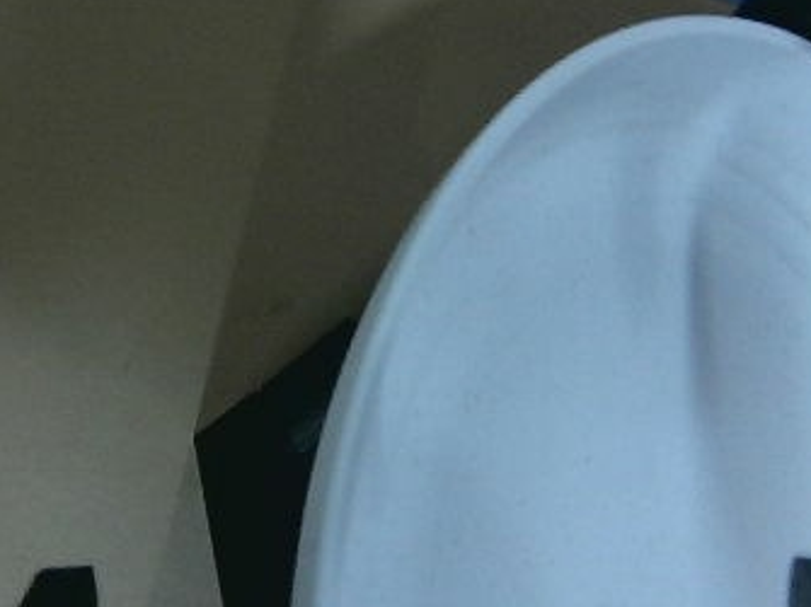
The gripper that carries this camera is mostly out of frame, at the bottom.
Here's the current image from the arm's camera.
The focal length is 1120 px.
Which way is the plate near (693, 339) from the fingertips, left or right, and how far? Give it in cm.
Right: 5.1 cm.

Would the jaws have to travel up or down in the wrist-cam image to be aimed directly at the plate?
Up.

Report the distance the plate lies ahead of the fingertips along the gripper's heading. Give it in cm.
5.1 cm.

